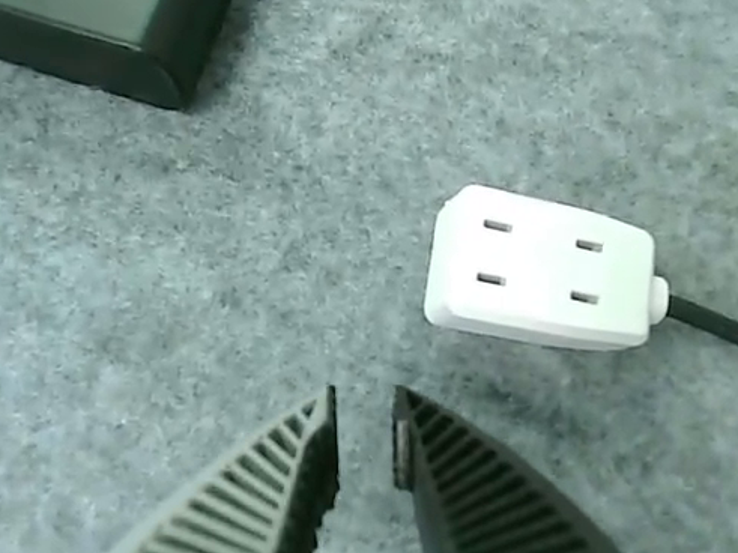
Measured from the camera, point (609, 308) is 147 millimeters away.
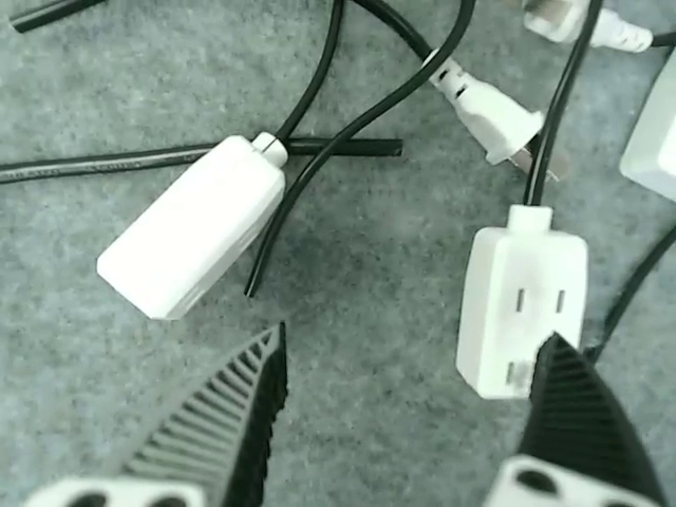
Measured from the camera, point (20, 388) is 140 millimeters away.
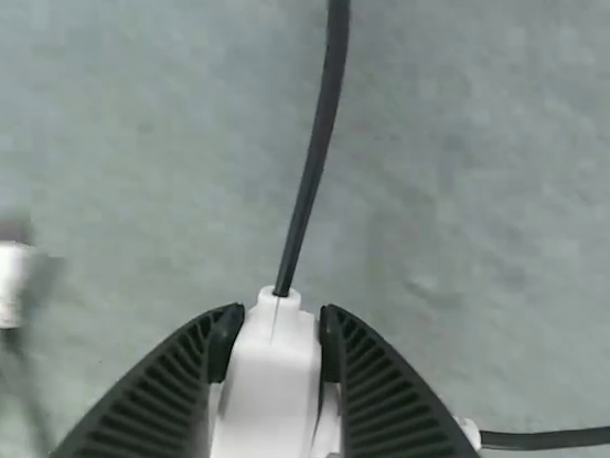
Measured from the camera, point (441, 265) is 238 millimeters away.
